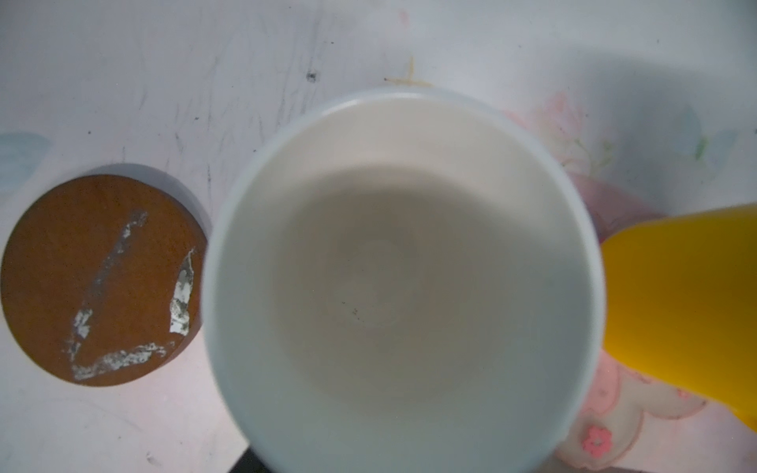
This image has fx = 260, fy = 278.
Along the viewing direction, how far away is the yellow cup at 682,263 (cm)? 11.4cm
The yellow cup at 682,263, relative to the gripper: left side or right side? right
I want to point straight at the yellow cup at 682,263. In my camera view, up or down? up
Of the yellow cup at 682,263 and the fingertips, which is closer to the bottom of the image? the fingertips
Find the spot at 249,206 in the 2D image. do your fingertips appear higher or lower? lower
